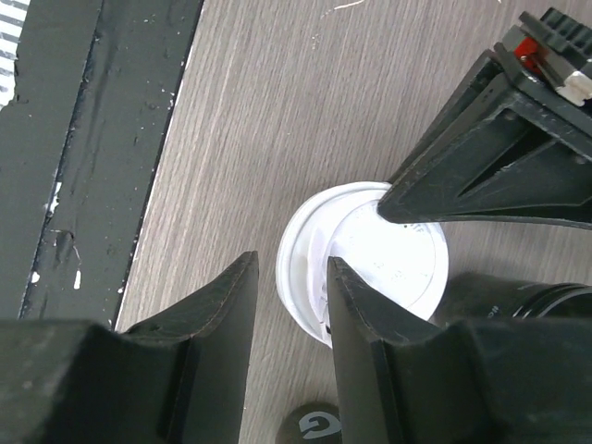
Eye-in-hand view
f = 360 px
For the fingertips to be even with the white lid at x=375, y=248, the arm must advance 2.4 cm.
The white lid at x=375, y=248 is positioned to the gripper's right.
